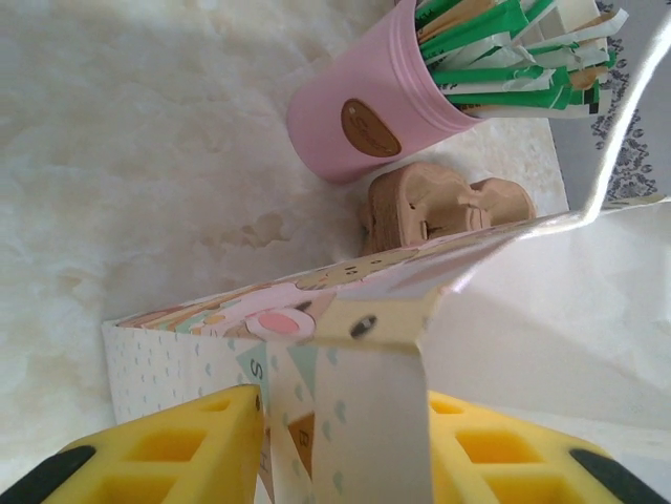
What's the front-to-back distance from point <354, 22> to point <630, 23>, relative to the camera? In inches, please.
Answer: 7.9
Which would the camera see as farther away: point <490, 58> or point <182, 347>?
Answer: point <490, 58>
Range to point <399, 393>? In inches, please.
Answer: 2.4
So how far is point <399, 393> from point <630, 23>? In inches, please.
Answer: 33.7
